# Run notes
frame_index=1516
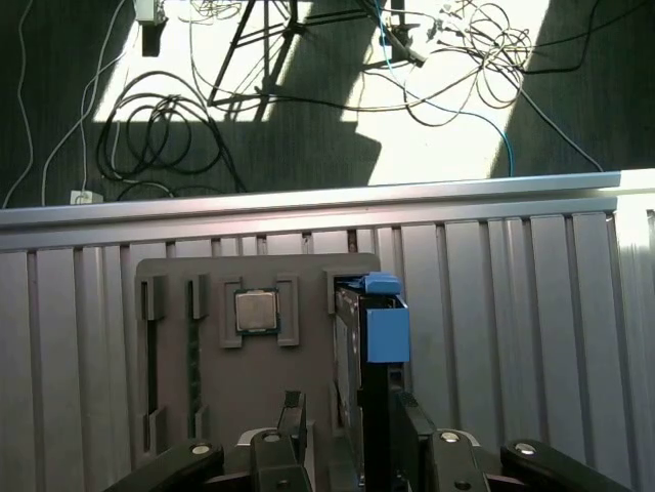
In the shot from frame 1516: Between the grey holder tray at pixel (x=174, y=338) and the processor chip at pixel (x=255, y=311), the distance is 7.5 centimetres.
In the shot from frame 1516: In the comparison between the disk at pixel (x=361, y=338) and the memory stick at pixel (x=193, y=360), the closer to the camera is the disk.
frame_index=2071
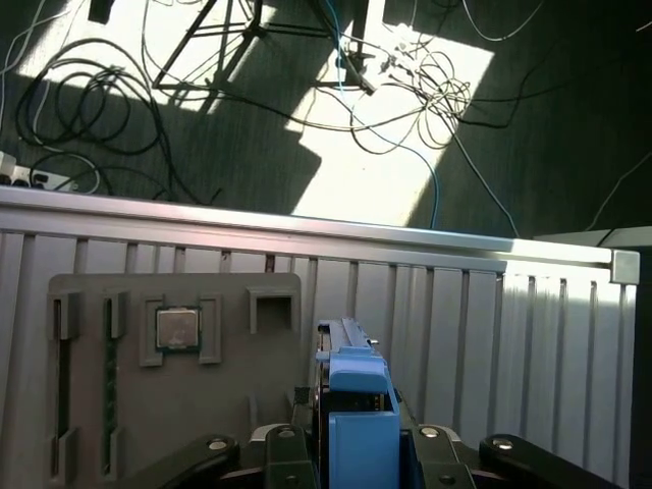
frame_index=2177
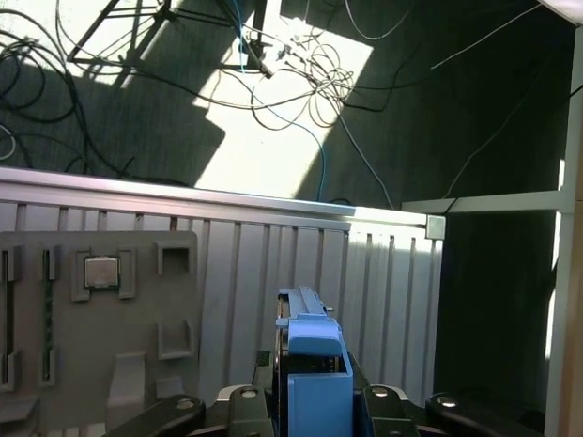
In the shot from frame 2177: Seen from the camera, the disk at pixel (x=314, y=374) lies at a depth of 11.6 centimetres.
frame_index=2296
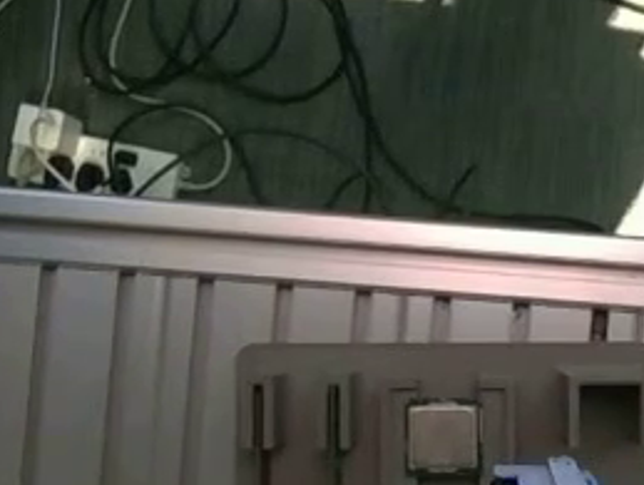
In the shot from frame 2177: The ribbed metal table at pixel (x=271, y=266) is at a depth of 49.9 centimetres.
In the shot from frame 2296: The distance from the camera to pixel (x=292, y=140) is 139.4 centimetres.
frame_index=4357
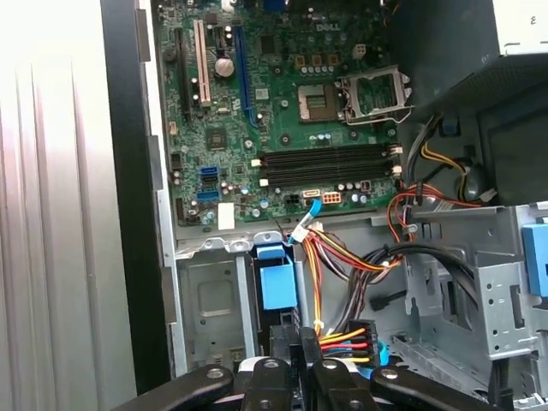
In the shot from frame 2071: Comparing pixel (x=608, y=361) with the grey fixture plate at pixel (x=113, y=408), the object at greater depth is pixel (x=608, y=361).
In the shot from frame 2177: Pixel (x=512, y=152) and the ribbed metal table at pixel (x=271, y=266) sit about 177.6 centimetres from each other.
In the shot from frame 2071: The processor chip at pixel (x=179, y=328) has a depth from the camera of 33.2 centimetres.
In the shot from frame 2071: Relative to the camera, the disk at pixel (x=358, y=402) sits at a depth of 12.5 centimetres.
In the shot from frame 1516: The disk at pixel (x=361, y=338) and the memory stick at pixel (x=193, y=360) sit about 18.2 centimetres from each other.
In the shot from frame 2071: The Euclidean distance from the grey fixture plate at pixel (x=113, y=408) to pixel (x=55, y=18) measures 124.5 centimetres.
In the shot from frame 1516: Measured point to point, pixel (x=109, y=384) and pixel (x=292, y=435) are 30.3 centimetres apart.
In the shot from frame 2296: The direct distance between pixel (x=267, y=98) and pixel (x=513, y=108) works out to 34.0 centimetres.
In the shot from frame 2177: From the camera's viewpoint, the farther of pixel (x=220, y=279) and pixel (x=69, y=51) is pixel (x=69, y=51).
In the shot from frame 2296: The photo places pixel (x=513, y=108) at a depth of 134.9 centimetres.
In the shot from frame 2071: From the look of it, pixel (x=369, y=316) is 39.1 centimetres from the camera.
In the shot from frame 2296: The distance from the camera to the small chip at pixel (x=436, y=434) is 46.8 centimetres.
